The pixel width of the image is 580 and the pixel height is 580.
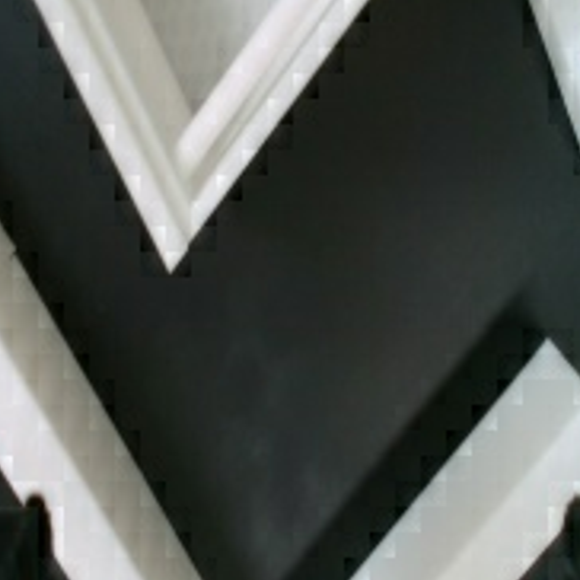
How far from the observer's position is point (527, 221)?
0.202 meters

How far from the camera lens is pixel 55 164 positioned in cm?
18.5

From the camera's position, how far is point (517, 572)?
0.629ft

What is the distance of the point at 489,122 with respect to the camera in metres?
0.194

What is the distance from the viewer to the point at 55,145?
0.602 ft

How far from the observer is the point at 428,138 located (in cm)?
19.3

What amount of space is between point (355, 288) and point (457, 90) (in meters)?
0.056

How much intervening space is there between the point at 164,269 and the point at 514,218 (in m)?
0.138

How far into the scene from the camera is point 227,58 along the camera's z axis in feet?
0.596

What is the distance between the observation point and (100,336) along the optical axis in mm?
198

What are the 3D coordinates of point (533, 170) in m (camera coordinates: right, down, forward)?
(0.094, -0.026, 0.198)

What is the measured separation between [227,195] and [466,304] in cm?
9.9

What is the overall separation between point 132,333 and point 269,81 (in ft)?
0.312

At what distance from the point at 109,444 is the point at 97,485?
17 mm

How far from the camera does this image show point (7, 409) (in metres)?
0.170

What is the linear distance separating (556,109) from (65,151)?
185 mm

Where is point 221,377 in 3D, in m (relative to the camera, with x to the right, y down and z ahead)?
(-0.028, 0.020, 0.204)

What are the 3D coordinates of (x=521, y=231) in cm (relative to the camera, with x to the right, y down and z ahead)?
(9.1, -1.3, 20.2)
